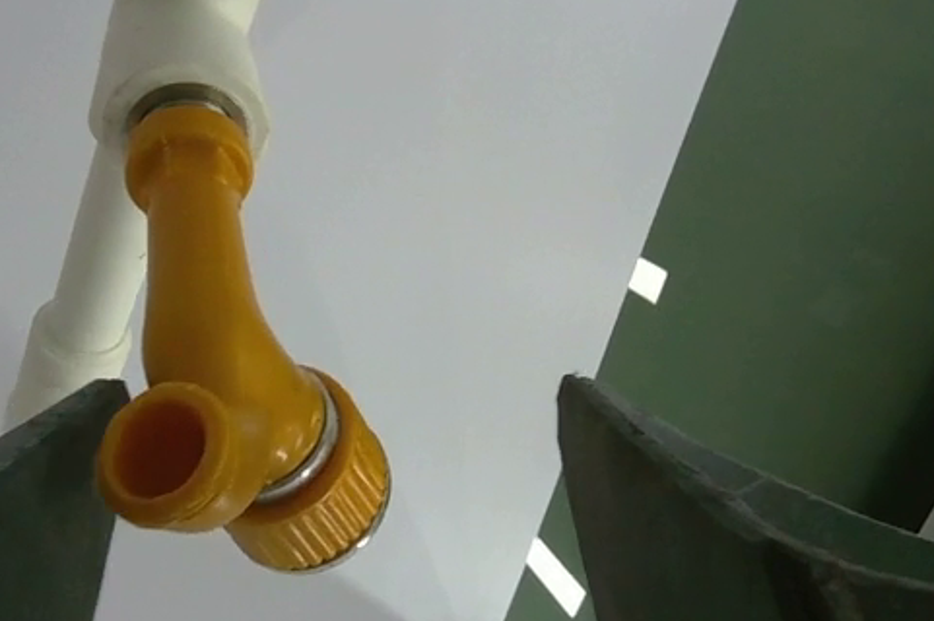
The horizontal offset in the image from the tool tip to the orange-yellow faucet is 9 mm left.
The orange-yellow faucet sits 158 mm from the camera.
